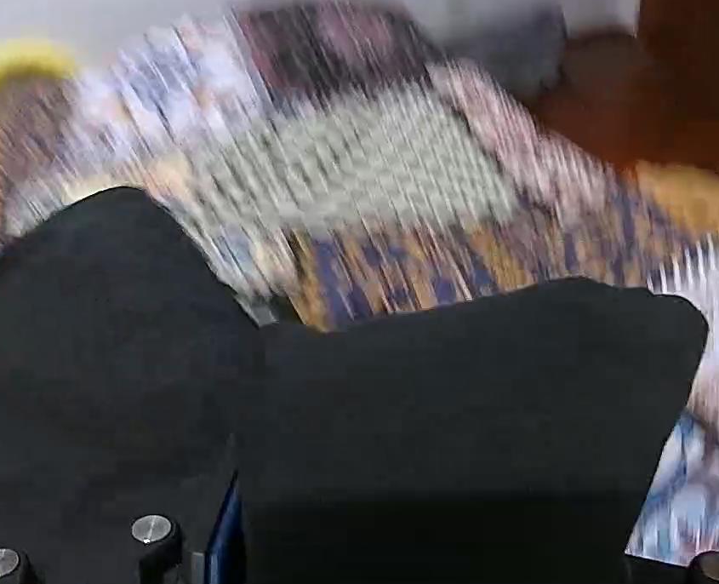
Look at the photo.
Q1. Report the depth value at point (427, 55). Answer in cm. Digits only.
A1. 55.9

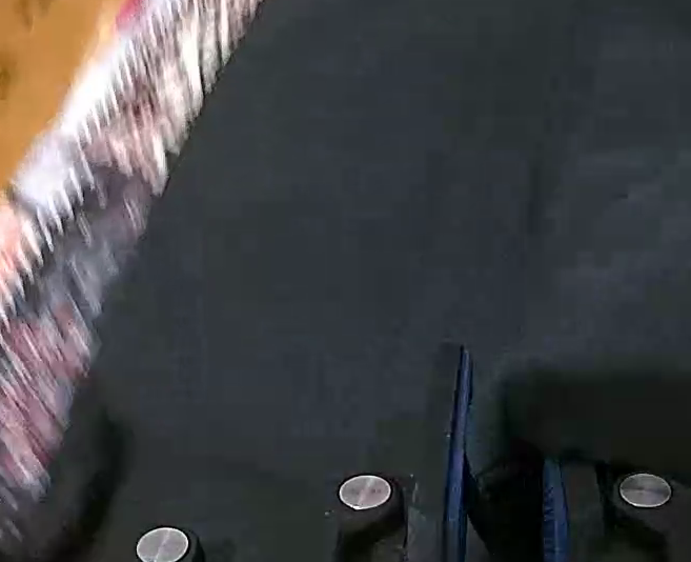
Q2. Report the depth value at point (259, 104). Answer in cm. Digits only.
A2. 26.3

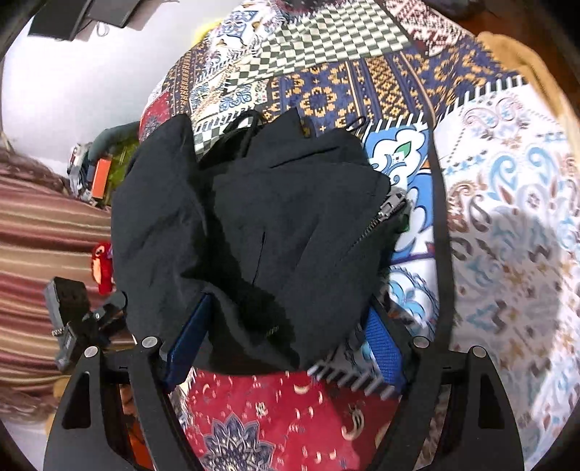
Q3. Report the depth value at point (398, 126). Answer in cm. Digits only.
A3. 15.7

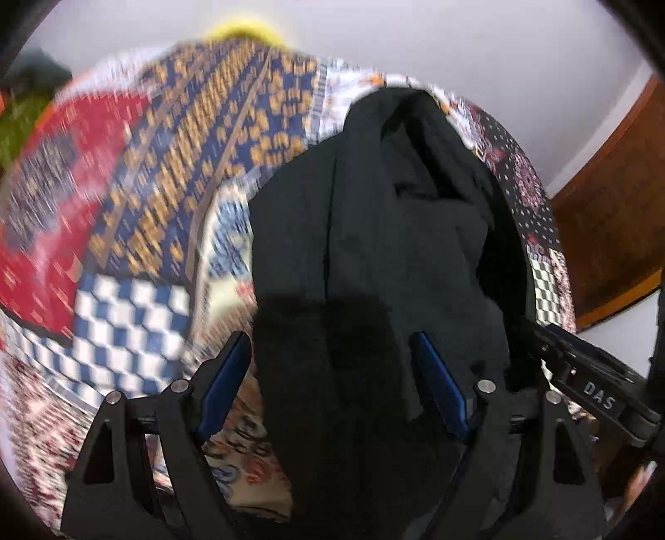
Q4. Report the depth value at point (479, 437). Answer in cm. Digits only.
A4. 4.8

